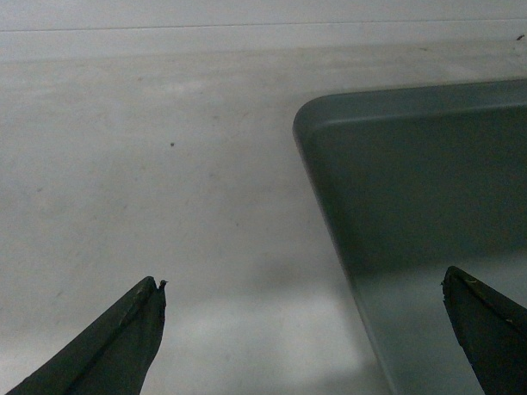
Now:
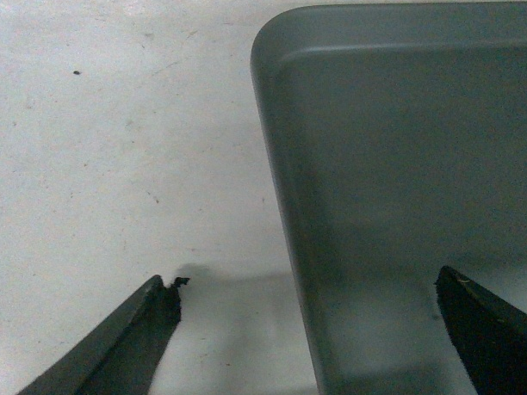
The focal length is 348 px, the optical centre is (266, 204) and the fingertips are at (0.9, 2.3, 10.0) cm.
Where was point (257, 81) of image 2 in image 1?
[298, 141]
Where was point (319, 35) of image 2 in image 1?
[336, 112]
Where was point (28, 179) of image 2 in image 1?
[150, 213]
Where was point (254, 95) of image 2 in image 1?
[297, 151]
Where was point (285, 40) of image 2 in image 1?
[314, 116]
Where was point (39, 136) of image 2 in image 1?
[152, 186]
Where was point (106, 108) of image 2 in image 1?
[194, 166]
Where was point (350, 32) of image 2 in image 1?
[355, 109]
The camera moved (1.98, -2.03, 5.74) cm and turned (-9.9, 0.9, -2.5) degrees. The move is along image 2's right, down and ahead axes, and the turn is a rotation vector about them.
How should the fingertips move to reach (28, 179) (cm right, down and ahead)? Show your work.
In image 1: (150, 213)
Lens distortion: small
Corrected for the turn = (150, 213) rotated by (9.9, -0.9, 2.5) degrees = (144, 147)
Disparity in x = 144 - 28 = 116 px
Pixels from centre = 144 - 266 = -122 px
Depth = (focal length * move right - pixels from centre * move ahead) / disparity = (348 * 1.98 - (-122) * 5.74) / 116 = (689.04 - (-700.28)) / 116 = 1389.32 / 116 = 12.0 cm
Right of the camera = (x - centre x) * depth / focal length = (28 - 266) * 12.0 / 348 = -8.2 cm
Down from the camera = (y - centre y) * depth / focal length = (179 - 204) * 12.0 / 348 = -0.9 cm
Offset = (right, down, depth) - fingertips = (-8.2, -0.9, 12.0) - (0.9, 2.3, 10.0) = (-9.1, -3.2, 2.0) cm
If I closed now, would that point be between the fingertips? no
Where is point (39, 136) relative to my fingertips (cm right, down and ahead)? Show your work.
In image 1: (152, 186)
Lens distortion: small
Corrected for the turn = (152, 186) rotated by (9.9, -0.9, 2.5) degrees = (145, 119)
Disparity in x = 145 - 39 = 106 px
Pixels from centre = 145 - 266 = -121 px
Depth = (focal length * move right - pixels from centre * move ahead) / disparity = (348 * 1.98 - (-121) * 5.74) / 106 = (689.04 - (-694.54)) / 106 = 1383.58 / 106 = 13.1 cm
Right of the camera = (x - centre x) * depth / focal length = (39 - 266) * 13.1 / 348 = -8.5 cm
Down from the camera = (y - centre y) * depth / focal length = (136 - 204) * 13.1 / 348 = -2.6 cm
Offset = (right, down, depth) - fingertips = (-8.5, -2.6, 13.1) - (0.9, 2.3, 10.0) = (-9.4, -4.9, 3.1) cm
If I closed now, would that point be between the fingertips? no
